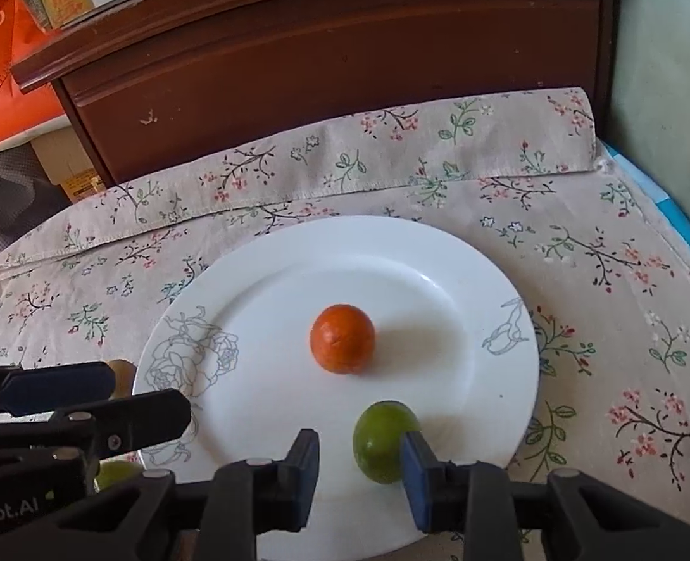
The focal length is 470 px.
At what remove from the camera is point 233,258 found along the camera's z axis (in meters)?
0.292

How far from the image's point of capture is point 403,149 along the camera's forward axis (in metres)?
0.339

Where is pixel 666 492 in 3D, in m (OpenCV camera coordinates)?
(0.142, 0.089, 0.157)

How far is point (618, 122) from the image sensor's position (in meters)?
0.351

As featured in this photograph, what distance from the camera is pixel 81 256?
37.1cm

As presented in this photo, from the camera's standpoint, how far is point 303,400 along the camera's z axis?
0.221 m

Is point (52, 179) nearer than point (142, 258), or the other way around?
point (142, 258)

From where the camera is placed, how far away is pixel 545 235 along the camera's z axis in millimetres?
283

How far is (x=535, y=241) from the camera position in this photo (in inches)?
11.04

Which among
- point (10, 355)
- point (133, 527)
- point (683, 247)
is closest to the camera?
point (133, 527)

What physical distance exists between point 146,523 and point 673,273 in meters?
0.300

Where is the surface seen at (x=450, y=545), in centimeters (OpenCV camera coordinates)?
(4.2, 10.5, 16.4)

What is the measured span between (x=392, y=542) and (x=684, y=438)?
0.146 m

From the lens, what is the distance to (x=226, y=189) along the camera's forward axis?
1.157 ft

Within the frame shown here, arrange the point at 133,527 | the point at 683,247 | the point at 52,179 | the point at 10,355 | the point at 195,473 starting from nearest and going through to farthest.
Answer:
the point at 133,527
the point at 195,473
the point at 683,247
the point at 10,355
the point at 52,179

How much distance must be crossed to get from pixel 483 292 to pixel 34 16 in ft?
1.512

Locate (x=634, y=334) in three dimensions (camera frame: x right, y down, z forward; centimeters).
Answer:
(15.7, 2.6, 22.0)

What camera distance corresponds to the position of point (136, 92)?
329 millimetres

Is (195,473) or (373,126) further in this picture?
(373,126)

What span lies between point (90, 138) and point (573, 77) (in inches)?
16.20

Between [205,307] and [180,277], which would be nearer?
[205,307]

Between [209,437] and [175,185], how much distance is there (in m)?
0.216

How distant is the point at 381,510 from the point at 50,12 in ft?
1.467
